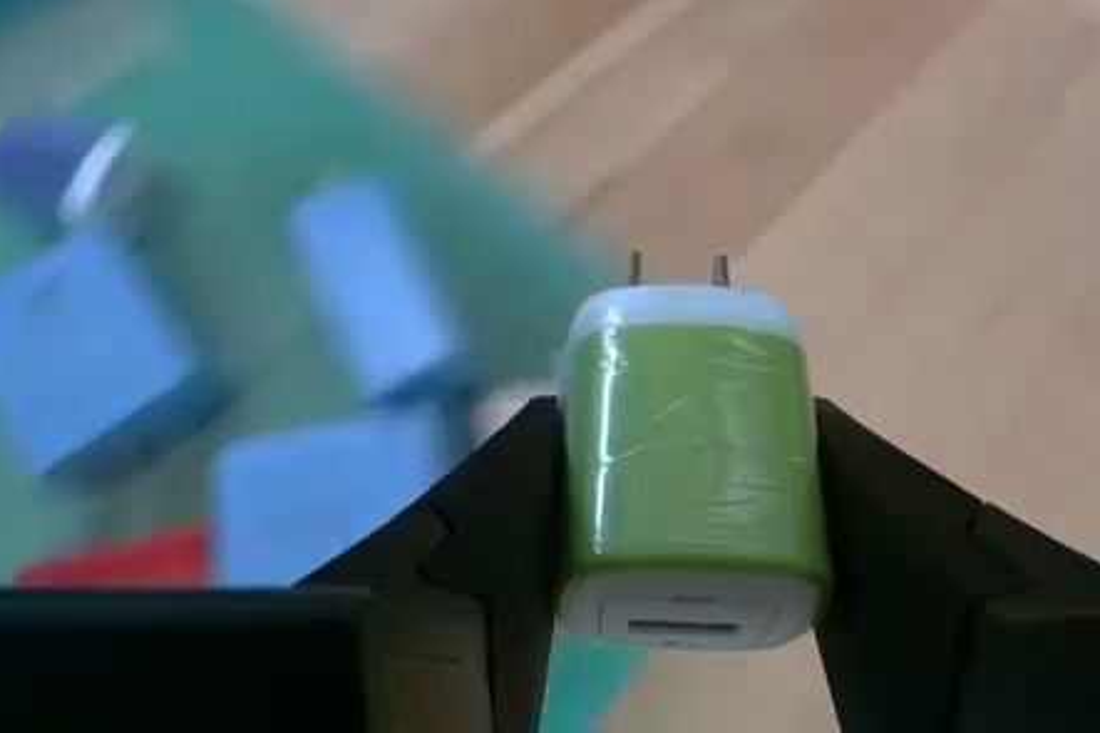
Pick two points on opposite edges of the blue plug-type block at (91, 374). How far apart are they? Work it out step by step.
Physical span: about 5.9 cm
Edge pixels: (27, 264), (139, 457)
Apparent span = sqrt((139 - 27)^2 + (457 - 264)^2) = 223 px
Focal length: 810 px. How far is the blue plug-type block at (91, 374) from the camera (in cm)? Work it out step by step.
Distance from the camera = focal length * physical span / apparent span = 810 * 5.9 / 223 = 21.4 cm
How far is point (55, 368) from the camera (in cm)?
20.3
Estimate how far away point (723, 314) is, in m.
0.085
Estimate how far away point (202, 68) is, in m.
0.276
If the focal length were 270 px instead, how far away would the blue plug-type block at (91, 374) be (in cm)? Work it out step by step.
Distance from the camera = focal length * physical span / apparent span = 270 * 5.9 / 223 = 7.1 cm
